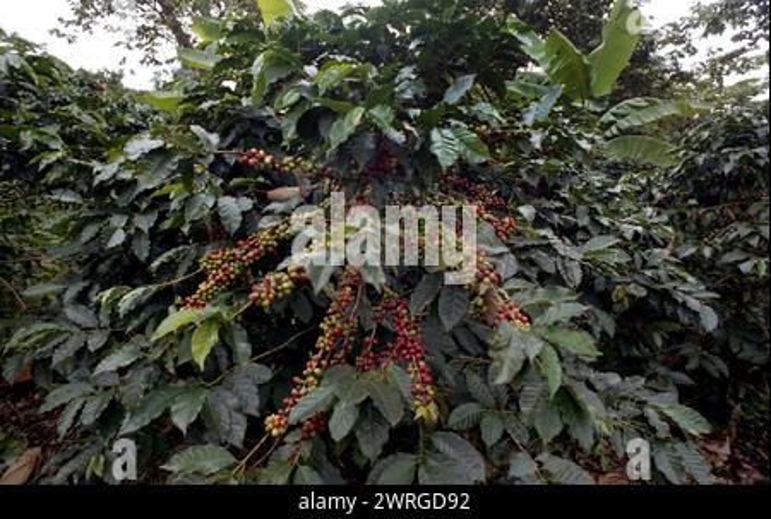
**Question:** Depth of the green leaf near column 646, row 113 from the viewer? Reply in plain English.
**Answer:** The green leaf near column 646, row 113 lies at roughly 2.82 m from the camera.

